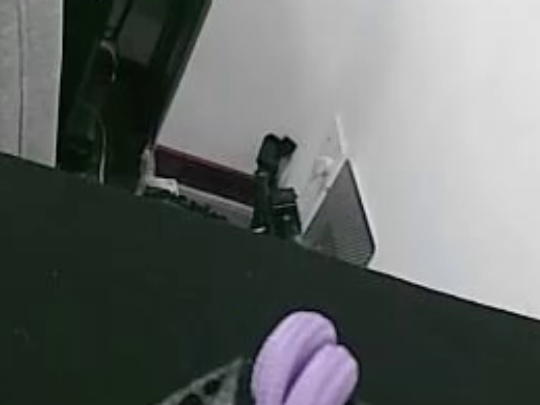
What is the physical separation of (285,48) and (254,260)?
1.478 metres

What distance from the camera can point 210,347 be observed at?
0.542 metres

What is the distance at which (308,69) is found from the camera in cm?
206.6

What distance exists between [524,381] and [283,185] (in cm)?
159.3

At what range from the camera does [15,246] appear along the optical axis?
559 millimetres

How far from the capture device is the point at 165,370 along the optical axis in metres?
0.516

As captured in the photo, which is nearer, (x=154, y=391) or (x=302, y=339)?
(x=302, y=339)

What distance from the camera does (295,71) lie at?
207.6 cm

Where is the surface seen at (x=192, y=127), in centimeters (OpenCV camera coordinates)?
(-18.1, -17.4, 220.2)

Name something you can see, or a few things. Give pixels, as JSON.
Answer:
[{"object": "cord", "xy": [300, 362]}]

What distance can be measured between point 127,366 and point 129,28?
1.678 metres

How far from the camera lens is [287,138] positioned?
2159mm

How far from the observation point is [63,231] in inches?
23.04

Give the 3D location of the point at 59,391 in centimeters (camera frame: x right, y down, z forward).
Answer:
(-10.7, 9.6, 48.2)

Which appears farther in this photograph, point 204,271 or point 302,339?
point 204,271

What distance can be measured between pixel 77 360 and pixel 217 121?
1700 mm

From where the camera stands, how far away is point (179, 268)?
591 mm
